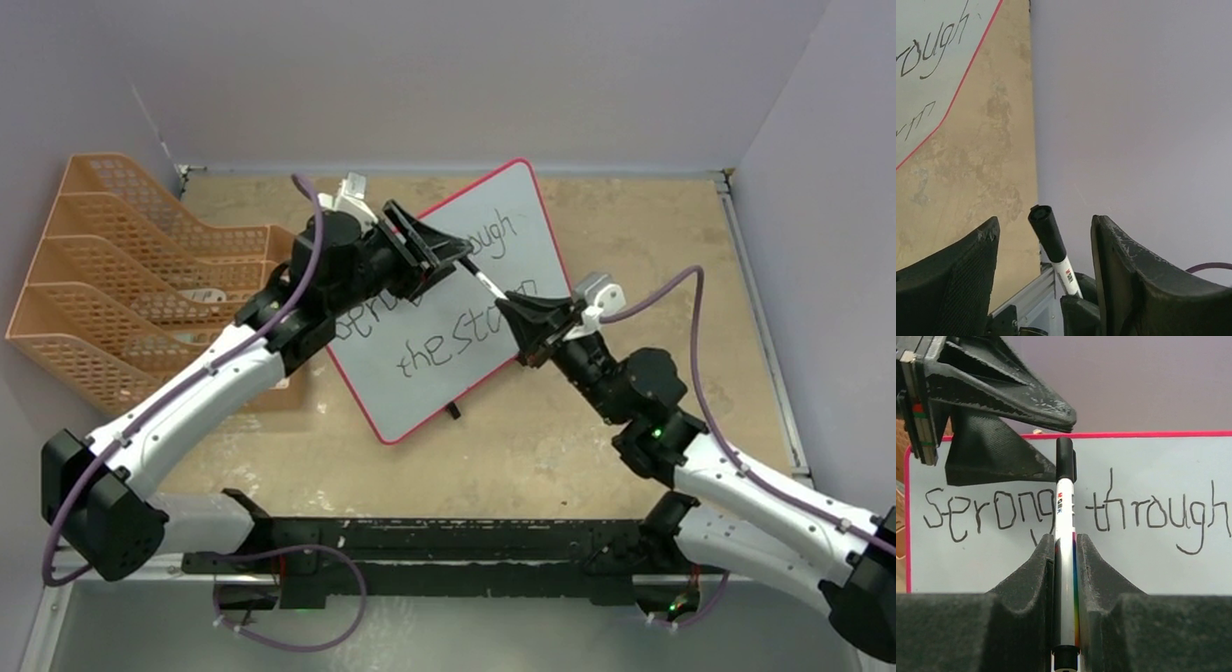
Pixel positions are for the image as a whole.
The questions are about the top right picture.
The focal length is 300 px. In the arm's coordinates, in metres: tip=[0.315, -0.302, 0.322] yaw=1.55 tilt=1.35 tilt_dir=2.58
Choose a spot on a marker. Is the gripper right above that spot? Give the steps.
Marker: pixel (1049, 235)
Spot straight below the gripper: (1051, 221)
Error right in the image ~ 0.000 m
Error up in the image ~ -0.007 m
Image right, in the arm's axes = (cos(yaw), sin(yaw)) = (cos(1.55), sin(1.55)) = (0.021, 1.000)
Image up, in the arm's axes = (-sin(yaw), cos(yaw)) = (-1.000, 0.021)
Move = error right * image right + error up * image up = 0.000 * (0.021, 1.000) + (-0.007) * (-1.000, 0.021) = (0.007, 0.000) m
New position = tip + move = (0.315, -0.302) + (0.007, 0.000) = (0.322, -0.302) m
Length of the move = sqrt(0.007**2 + 0.000**2) = 0.007 m
Lined up (within 0.02 m)? 0.007 < 0.02, so yes
